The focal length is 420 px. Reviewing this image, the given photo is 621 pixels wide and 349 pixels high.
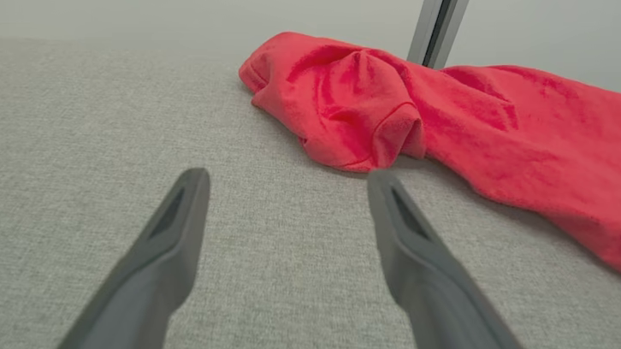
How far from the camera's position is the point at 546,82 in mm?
345

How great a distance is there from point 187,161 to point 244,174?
0.122 feet

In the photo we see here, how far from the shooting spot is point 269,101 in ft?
0.957

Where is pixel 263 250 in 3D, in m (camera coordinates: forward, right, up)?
(0.211, -0.023, -0.038)

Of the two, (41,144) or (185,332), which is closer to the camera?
(185,332)

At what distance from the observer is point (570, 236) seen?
0.791ft

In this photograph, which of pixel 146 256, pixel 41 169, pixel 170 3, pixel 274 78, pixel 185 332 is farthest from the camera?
pixel 170 3

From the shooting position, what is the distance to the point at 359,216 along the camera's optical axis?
23.6 centimetres

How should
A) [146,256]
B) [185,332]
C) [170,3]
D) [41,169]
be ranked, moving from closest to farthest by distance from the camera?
[146,256], [185,332], [41,169], [170,3]

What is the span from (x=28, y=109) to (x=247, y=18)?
44.5cm

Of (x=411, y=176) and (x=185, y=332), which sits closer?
(x=185, y=332)

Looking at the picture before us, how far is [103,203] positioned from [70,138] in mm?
71

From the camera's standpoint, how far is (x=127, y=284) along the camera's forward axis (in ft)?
0.235

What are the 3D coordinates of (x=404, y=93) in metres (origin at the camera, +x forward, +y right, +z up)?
(0.251, 0.056, 0.049)

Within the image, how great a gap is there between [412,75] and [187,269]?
24.2cm

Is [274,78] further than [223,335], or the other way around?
[274,78]

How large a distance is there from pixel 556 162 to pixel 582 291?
2.93 inches

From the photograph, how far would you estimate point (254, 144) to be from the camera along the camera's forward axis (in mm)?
279

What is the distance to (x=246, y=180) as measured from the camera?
0.249 m

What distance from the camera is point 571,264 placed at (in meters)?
0.229

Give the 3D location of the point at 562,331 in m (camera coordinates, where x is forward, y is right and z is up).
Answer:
(0.197, 0.117, -0.073)

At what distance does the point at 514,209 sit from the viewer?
25.8 centimetres

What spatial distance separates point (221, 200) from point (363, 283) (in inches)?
3.52
